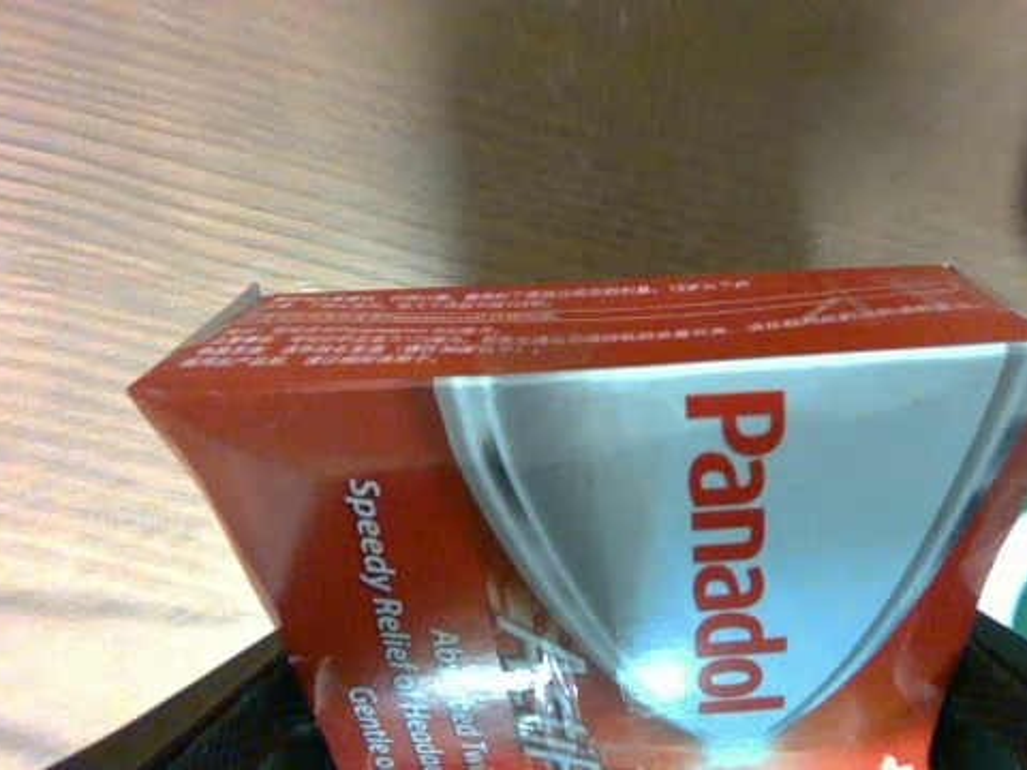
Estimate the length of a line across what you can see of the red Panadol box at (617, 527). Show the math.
Real size ~ 7.1 cm
Endpoints: (233, 542), (1016, 513)
Apparent size = sqrt((1016 - 233)**2 + (542 - 513)**2) = 784 px
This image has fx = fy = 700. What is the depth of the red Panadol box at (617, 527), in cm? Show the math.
Depth = focal length * real size / apparent size = 700 * 7.1 / 784 = 6.3 cm
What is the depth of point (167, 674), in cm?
19.0
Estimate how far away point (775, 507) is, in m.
0.061
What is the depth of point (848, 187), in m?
0.157
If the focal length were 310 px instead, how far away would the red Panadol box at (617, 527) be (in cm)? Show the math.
Depth = focal length * real size / apparent size = 310 * 7.1 / 784 = 2.8 cm
